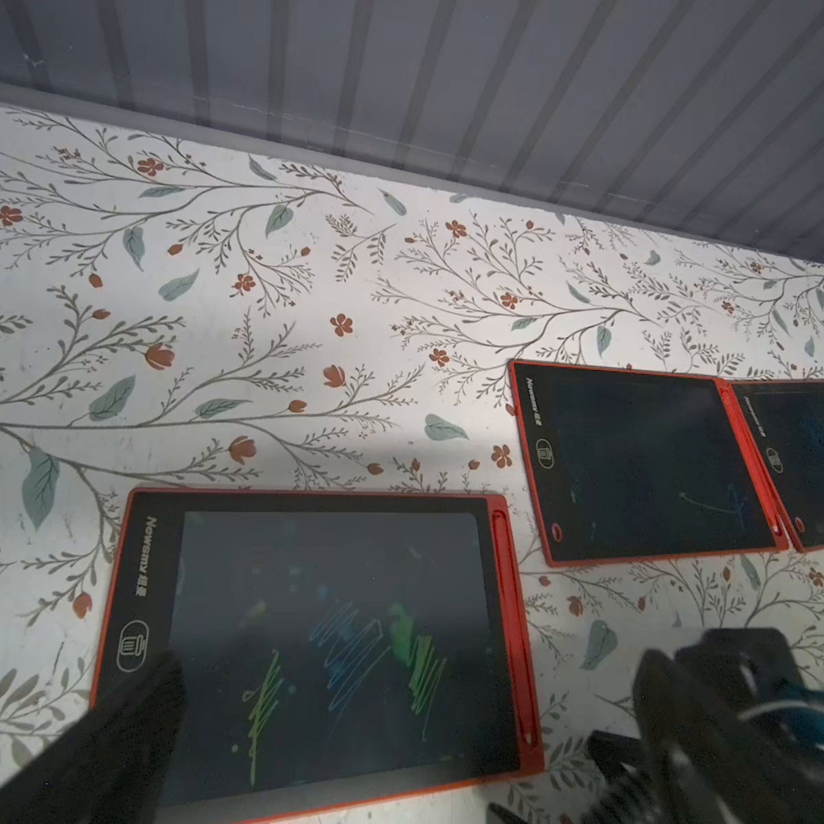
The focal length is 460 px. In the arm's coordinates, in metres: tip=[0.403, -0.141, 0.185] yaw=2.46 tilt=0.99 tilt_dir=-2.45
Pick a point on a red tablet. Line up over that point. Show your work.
Red tablet: pixel (318, 641)
Where the gripper would land: (314, 673)
Offset right in the picture ≈ 0.001 m
Offset up in the picture ≈ 0.013 m
Picture right, in the arm's axes = (cos(yaw), sin(yaw)) = (cos(2.46), sin(2.46)) = (-0.777, 0.630)
Picture up, in the arm's axes = (-sin(yaw), cos(yaw)) = (-0.630, -0.777)
Move = offset right × picture right + offset up × picture up = 0.001 × (-0.777, 0.630) + 0.013 × (-0.630, -0.777) = (-0.009, -0.009) m
Target = tip + move = (0.403, -0.141) + (-0.009, -0.009) = (0.394, -0.150) m
Length of the move = √((-0.009)² + (-0.009)²) = 0.013 m
Lined up to begin with (within 0.02 m)? 0.013 < 0.02, so yes
